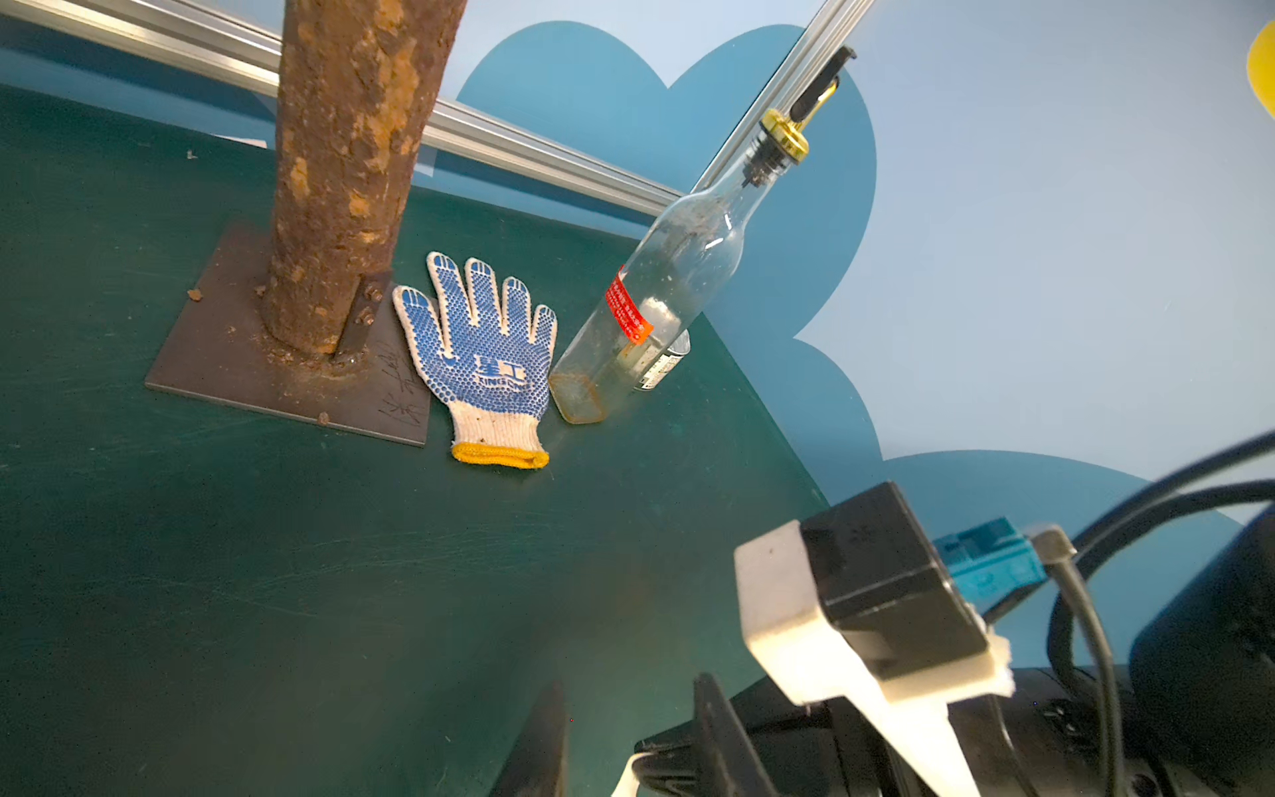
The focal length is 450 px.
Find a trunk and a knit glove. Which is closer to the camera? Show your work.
Trunk: pixel (365, 51), depth ≈ 16.5 cm
Knit glove: pixel (485, 350), depth ≈ 37.6 cm
Compare the depths: 16.5 < 37.6
Answer: trunk
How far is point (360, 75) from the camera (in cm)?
17.0
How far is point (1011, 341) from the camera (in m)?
0.503
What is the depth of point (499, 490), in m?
0.325
